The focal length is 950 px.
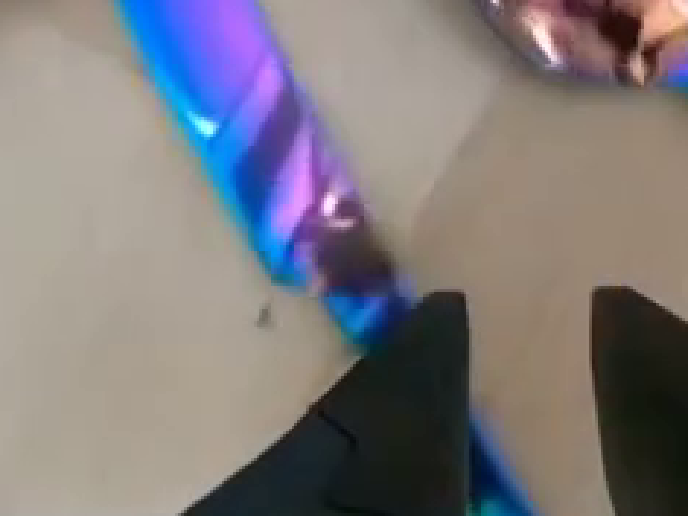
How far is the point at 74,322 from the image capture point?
170 millimetres

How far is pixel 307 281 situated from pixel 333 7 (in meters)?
0.050

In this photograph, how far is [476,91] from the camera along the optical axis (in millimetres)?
170

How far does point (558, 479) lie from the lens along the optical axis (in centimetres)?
17.0

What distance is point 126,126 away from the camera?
0.558 ft

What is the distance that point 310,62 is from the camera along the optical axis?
0.170 m

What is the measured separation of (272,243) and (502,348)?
0.045 meters

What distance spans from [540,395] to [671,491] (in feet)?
0.309

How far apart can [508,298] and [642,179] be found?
0.034 m

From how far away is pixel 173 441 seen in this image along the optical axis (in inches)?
6.67

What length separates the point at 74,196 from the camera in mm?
170

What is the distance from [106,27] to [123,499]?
8.2cm

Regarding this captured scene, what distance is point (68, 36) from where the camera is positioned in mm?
170

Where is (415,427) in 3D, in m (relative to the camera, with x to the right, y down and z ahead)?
(0.006, 0.013, 0.073)

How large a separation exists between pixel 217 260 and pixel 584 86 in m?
0.074

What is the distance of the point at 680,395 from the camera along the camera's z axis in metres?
0.076

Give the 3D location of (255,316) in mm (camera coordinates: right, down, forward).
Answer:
(-15, 10, 170)

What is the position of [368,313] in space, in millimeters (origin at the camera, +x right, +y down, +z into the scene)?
(5, 9, 167)

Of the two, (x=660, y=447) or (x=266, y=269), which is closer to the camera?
(x=660, y=447)

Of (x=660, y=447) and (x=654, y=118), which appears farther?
(x=654, y=118)
